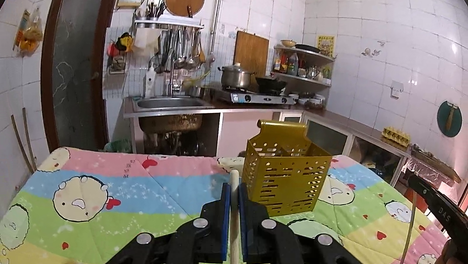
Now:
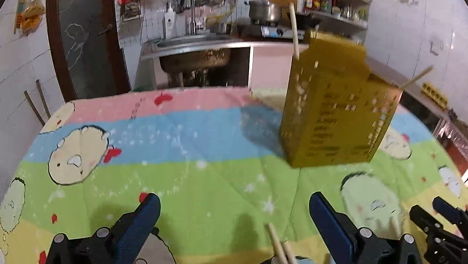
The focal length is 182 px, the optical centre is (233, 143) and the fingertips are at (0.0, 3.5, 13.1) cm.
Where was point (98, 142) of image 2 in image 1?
[98, 191]
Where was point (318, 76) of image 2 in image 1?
[261, 157]
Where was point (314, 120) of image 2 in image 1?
[260, 186]
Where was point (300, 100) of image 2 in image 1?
[251, 172]
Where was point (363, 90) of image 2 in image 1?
[295, 163]
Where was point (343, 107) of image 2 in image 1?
[281, 175]
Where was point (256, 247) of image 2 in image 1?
out of view
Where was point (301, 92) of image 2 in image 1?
[251, 168]
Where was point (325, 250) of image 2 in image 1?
out of view
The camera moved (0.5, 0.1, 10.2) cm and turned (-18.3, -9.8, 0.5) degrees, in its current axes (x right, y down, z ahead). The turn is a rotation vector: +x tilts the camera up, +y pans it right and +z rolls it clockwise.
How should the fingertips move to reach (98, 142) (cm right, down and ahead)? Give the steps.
Match in image 1: (98, 191)
Lens distortion: too large to triangulate
Estimated depth ≈ 24.2 cm
Right of the camera ≈ -22.6 cm
Down from the camera ≈ -0.3 cm
From the fingertips = (right, down, depth) - fingertips = (-22.6, -0.3, 24.2) - (0.0, 3.5, 13.1) = (-22.6, -3.8, 11.1) cm
Between the fingers? no
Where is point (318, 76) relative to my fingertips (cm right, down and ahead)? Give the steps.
Match in image 1: (261, 157)
Lens distortion: too large to triangulate
Estimated depth ≈ 14.8 cm
Right of the camera ≈ 7.9 cm
Down from the camera ≈ -6.3 cm
From the fingertips = (right, down, depth) - fingertips = (7.9, -6.3, 14.8) - (0.0, 3.5, 13.1) = (7.9, -9.8, 1.7) cm
Between the fingers? no
